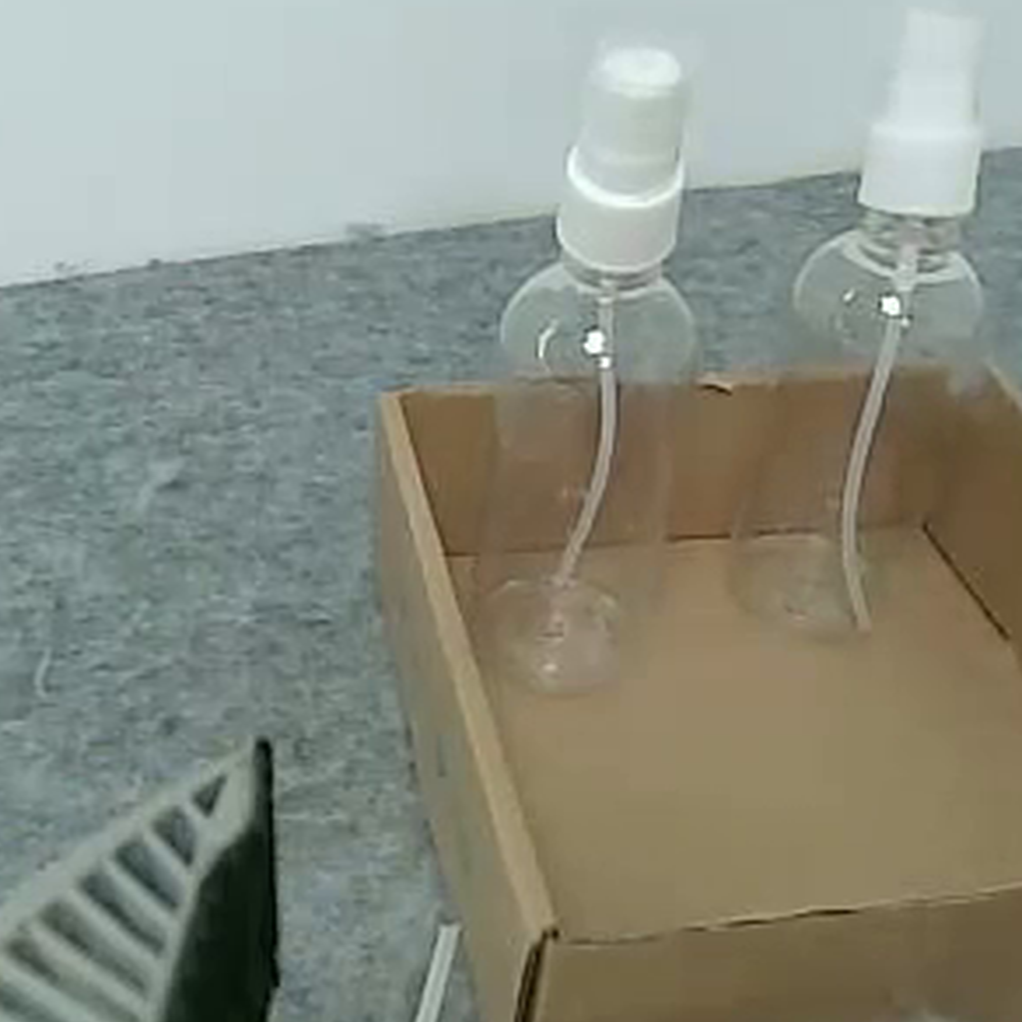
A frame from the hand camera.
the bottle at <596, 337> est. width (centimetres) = 4.4
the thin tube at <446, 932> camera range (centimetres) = 33.1
